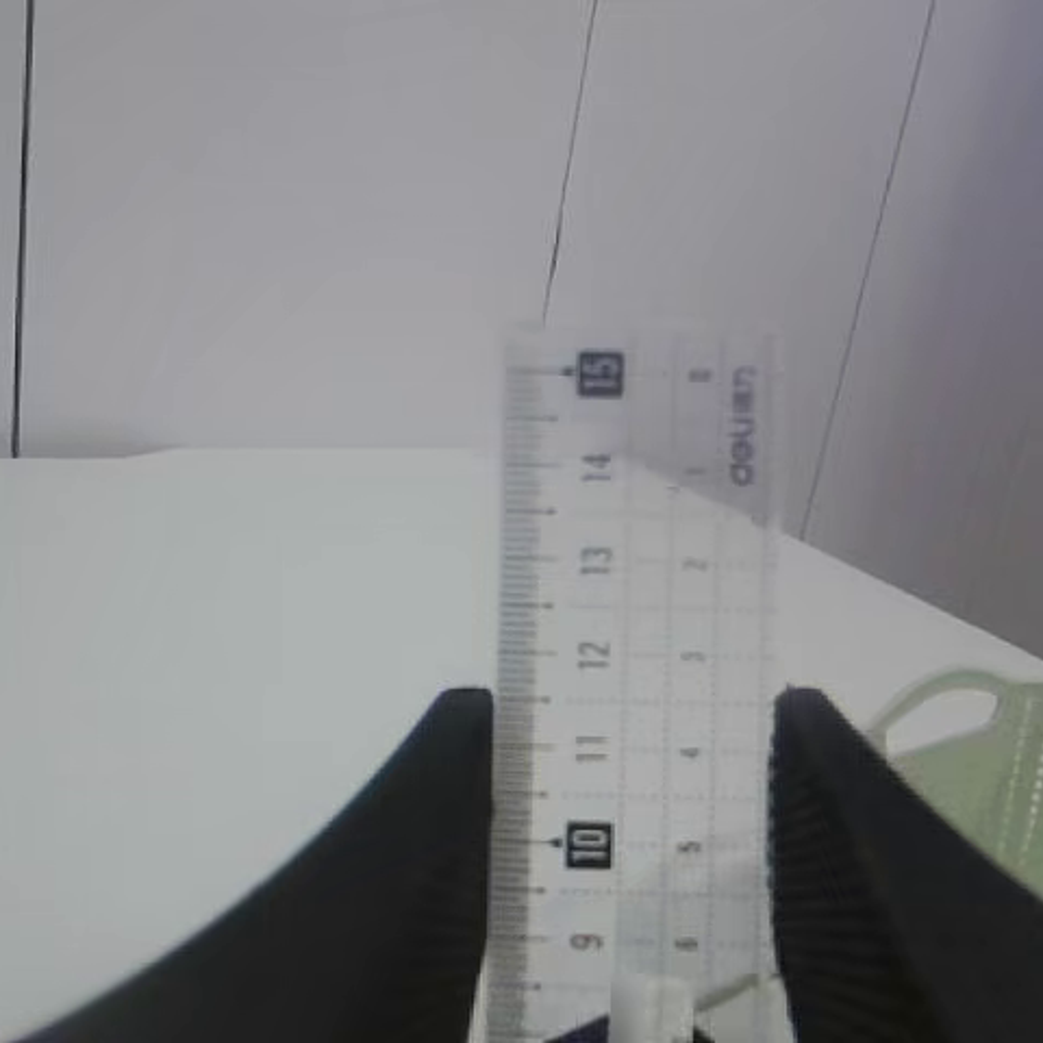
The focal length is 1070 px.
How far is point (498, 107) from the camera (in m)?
0.83
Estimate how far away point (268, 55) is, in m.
0.73
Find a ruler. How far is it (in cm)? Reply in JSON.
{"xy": [642, 472], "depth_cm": 11.6}
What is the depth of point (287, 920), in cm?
7.5
